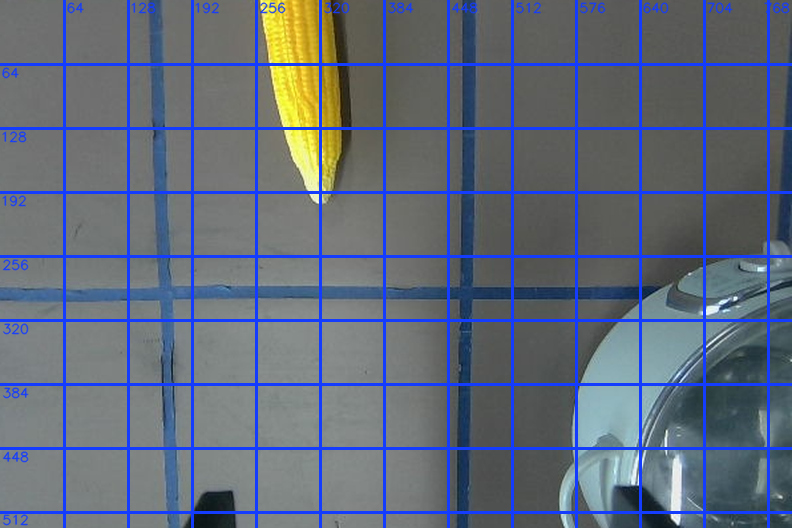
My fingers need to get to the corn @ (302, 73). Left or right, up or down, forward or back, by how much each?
left 60 millimeters, up 174 millimeters and forward 291 millimeters
